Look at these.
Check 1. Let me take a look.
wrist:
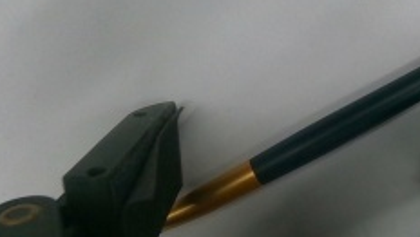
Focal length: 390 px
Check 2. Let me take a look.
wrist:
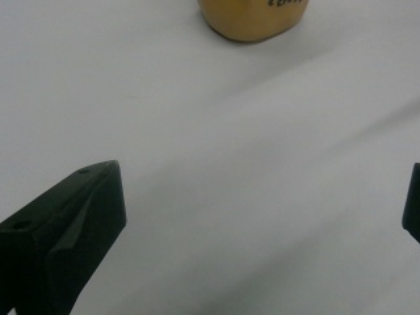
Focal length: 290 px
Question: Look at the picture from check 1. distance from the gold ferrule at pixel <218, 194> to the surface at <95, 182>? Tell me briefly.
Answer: About 4.5 centimeters apart.

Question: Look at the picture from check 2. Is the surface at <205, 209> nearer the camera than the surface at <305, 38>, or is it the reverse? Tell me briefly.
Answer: The surface at <205, 209> is the nearer one.

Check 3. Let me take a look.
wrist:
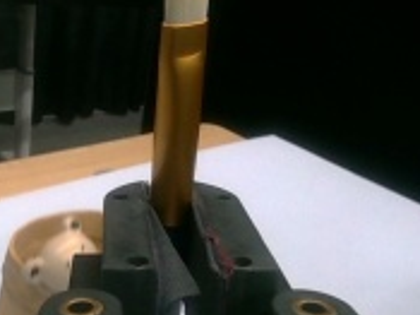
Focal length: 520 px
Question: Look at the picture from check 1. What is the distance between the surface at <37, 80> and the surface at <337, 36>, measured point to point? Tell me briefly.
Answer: Straight line: 7.7 centimeters.

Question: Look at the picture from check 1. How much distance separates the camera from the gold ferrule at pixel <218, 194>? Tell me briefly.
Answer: 10.4 centimeters.

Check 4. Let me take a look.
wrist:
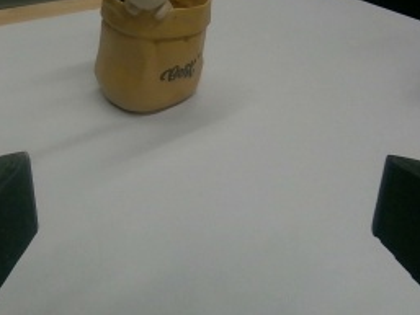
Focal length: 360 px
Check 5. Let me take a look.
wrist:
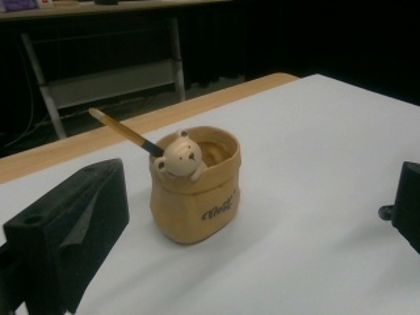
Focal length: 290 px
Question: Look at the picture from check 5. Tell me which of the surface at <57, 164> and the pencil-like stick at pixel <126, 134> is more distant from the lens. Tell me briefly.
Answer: That's the surface at <57, 164>.

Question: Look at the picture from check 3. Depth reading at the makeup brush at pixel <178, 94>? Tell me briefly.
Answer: It's roughly 9.5 centimeters from the lens.

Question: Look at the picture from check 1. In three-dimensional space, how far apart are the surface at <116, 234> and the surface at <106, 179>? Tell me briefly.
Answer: About 0.9 centimeters.

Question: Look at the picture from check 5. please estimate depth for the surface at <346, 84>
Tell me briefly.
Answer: Somewhere near 56.3 centimeters.

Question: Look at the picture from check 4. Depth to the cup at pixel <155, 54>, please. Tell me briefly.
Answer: Its depth is about 23.2 centimeters.

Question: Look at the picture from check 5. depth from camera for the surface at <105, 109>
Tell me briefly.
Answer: Looks like 211.4 centimeters.

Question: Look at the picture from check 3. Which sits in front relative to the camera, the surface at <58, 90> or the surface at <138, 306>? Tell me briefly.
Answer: The surface at <138, 306> is closest.

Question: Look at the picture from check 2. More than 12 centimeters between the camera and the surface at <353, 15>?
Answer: yes

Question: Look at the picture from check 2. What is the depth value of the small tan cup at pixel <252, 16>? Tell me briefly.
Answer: Its depth is about 18.0 centimeters.

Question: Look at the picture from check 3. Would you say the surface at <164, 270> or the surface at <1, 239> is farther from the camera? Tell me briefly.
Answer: The surface at <1, 239> is further.

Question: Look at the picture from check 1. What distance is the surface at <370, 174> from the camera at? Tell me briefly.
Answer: It's about 9.8 centimeters away.

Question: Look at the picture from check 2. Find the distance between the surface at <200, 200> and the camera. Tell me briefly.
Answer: 14.4 centimeters or so.

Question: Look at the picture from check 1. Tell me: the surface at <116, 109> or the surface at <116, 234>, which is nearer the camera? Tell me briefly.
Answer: Should be the surface at <116, 234>.

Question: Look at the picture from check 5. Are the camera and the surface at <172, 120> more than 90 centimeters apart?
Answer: no

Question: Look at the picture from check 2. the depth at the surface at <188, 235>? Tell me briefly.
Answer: Its depth is about 13.5 centimeters.

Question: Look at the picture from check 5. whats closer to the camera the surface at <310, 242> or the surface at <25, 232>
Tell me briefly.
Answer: The surface at <25, 232>, it seems.

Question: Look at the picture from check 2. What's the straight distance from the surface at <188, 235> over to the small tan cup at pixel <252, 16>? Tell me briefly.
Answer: 14.0 centimeters

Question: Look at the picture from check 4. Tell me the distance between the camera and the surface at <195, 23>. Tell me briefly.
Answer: It's roughly 23.8 centimeters from the lens.

